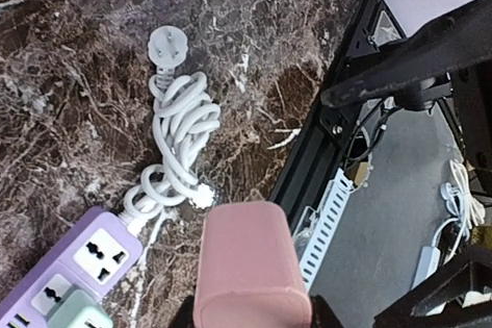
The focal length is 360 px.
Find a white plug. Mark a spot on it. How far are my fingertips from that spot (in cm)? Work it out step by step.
Where the fingertips would meet: pixel (258, 312), depth ≈ 9.2 cm
White plug: pixel (167, 43), depth ≈ 28.1 cm
Ahead = object depth − fingertip depth = 28.1 − 9.2 = 18.9 cm
Right of the fingertips ≈ -6.9 cm
Down from the fingertips ≈ -11.9 cm
Total distance = √(ahead² + right² + down²) = √(18.9² + (-6.9)² + (-11.9)²) = 23.4 cm
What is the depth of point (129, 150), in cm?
29.7
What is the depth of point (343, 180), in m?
0.48
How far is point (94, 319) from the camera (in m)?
0.19
